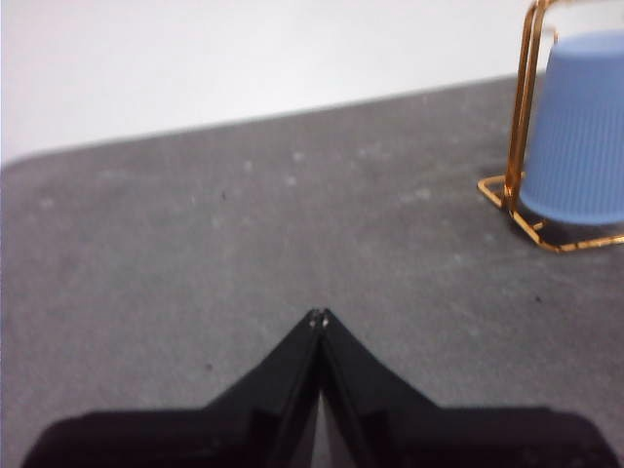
[request] Please tell me the depth of the rack @ (507, 195) as seen from the camera.
(A) 38.5 cm
(B) 19.8 cm
[reply] A
[request] Tell me whether pixel (301, 389) is closer to the camera than pixel (515, 405).
(A) Yes
(B) No
[reply] A
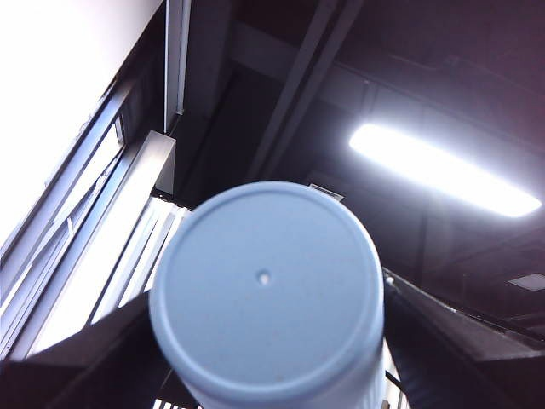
[request] Please tell me the depth of the pale blue smooth-based plastic cup @ (266, 285) as seen from the camera.
(A) 9.0 cm
(B) 6.1 cm
[reply] A
[request] Tell me whether pixel (258, 239) is closer to the camera than pixel (12, 140).
(A) Yes
(B) No
[reply] A
